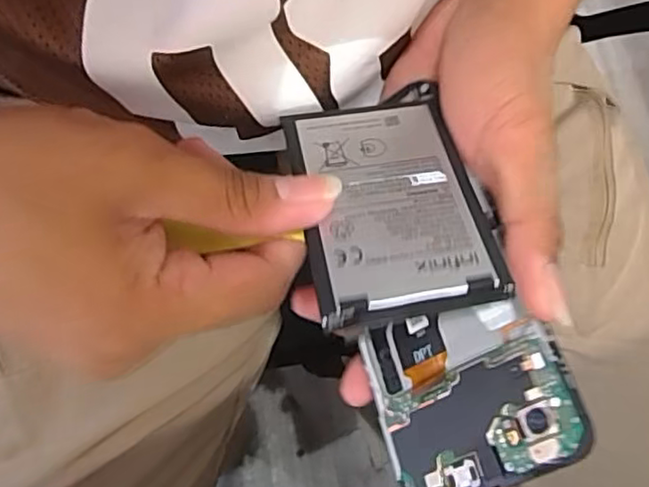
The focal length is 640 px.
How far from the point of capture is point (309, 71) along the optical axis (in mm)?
260

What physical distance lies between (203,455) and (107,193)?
0.933 ft

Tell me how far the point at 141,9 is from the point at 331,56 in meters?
0.076

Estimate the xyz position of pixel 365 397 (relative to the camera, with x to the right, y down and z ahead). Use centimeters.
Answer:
(1.7, 6.2, 25.9)

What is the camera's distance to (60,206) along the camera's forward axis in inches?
7.17

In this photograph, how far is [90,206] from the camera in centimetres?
18.6

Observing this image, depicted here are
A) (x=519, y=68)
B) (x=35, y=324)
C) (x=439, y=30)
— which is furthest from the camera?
(x=439, y=30)

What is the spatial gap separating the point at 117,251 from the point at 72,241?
1.2 cm

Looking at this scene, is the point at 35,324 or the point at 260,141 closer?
the point at 35,324

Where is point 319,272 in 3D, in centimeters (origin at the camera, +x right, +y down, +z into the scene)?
(-0.1, 1.0, 21.3)

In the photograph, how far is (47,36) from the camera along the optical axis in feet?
0.735

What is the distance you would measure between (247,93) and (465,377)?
13.7 cm

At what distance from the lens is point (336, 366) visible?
1.674 feet

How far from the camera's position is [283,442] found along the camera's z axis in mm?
900

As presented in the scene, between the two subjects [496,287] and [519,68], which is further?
[519,68]

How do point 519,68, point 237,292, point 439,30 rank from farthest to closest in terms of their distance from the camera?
1. point 439,30
2. point 519,68
3. point 237,292

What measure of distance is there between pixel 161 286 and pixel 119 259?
0.014 metres

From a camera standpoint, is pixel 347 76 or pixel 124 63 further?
pixel 347 76

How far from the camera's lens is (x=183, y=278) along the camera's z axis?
19.8 centimetres

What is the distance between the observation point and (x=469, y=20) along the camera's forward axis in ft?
0.821

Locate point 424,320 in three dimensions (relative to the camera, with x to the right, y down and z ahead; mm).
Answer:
(39, 30, 247)

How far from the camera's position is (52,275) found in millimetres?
179

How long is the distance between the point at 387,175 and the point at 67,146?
10.8 centimetres
